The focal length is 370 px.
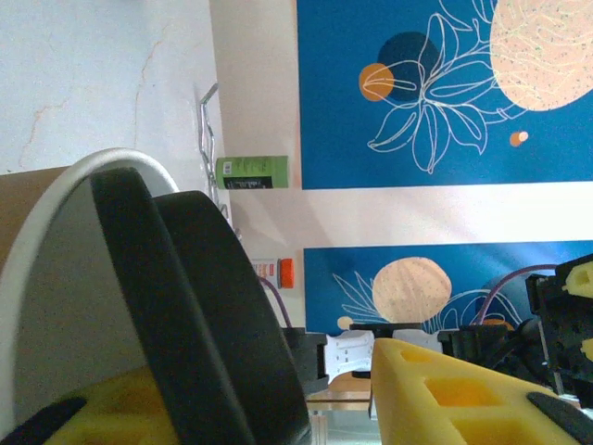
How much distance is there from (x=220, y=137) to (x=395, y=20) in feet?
1.125

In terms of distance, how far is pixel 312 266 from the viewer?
762mm

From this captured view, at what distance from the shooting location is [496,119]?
0.648 m

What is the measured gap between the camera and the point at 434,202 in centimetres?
70.7

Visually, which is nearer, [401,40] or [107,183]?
[107,183]

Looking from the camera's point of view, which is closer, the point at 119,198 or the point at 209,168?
the point at 119,198

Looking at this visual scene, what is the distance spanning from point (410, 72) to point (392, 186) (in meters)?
0.203

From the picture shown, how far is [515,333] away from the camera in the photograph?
324 millimetres

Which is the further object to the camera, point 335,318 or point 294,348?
point 335,318

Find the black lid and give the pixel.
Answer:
[208, 306]

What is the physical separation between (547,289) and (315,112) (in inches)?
18.36

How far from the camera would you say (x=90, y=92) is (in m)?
0.230

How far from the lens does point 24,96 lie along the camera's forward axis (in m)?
0.176

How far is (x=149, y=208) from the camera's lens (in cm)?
6.5

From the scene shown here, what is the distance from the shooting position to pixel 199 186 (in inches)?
18.18

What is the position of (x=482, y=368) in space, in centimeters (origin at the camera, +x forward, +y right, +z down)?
(7.3, 3.7, 3.0)

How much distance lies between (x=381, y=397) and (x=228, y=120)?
24.47 inches

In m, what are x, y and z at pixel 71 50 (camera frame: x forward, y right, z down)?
(0.212, -0.133, -0.101)
